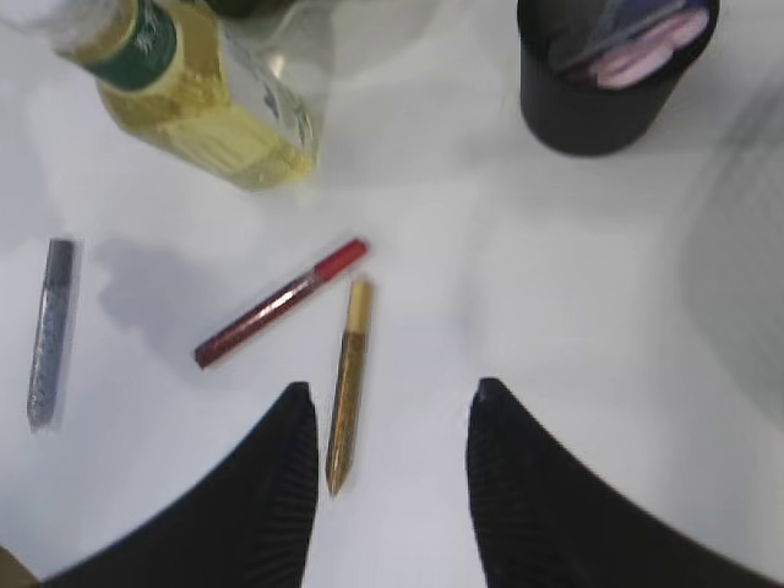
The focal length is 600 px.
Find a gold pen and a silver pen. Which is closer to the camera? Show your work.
Gold pen: pixel (348, 379), depth ≈ 35.4 cm
Silver pen: pixel (50, 330), depth ≈ 40.7 cm
Depths: 35.4 < 40.7
Answer: gold pen
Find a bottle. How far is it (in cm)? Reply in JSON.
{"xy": [195, 104], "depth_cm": 26.9}
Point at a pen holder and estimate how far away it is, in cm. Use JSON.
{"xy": [609, 74], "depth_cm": 25.9}
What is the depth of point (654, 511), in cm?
32.2
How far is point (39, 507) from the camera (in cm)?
40.0
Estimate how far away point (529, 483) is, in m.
0.080
